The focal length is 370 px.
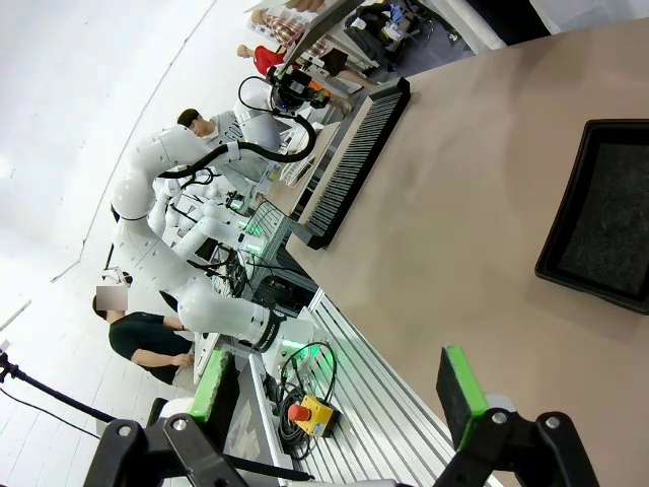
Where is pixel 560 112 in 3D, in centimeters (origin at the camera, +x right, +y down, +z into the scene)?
(31.1, -18.6, 39.2)

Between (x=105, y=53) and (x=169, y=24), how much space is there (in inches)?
41.30

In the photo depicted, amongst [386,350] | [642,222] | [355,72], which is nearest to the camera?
[642,222]

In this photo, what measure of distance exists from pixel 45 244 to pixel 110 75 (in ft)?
9.155

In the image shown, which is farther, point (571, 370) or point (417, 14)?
point (417, 14)

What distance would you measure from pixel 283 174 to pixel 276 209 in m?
0.253

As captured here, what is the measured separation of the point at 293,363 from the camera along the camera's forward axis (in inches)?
39.40

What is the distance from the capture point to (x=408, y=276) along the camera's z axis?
1.809ft

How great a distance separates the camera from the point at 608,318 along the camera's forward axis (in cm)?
25.0

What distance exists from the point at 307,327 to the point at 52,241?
5.631m

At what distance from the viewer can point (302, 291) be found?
250.4 cm

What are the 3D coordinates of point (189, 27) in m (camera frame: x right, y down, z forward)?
(-2.021, -3.286, 4.403)

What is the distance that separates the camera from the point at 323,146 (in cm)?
200.3

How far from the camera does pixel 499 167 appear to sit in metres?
0.467

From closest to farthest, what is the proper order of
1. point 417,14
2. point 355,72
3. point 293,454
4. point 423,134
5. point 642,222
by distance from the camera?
point 642,222 < point 423,134 < point 293,454 < point 417,14 < point 355,72

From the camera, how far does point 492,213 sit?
1.466 feet

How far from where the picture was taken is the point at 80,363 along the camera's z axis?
296.3 cm

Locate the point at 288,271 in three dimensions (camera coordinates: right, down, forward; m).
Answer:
(-0.220, 0.115, 2.103)

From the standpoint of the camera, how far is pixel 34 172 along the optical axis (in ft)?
13.920

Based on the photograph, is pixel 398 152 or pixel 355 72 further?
pixel 355 72

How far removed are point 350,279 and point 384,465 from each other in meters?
0.364

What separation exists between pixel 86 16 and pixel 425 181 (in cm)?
600.7

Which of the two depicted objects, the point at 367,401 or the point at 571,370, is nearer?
the point at 571,370
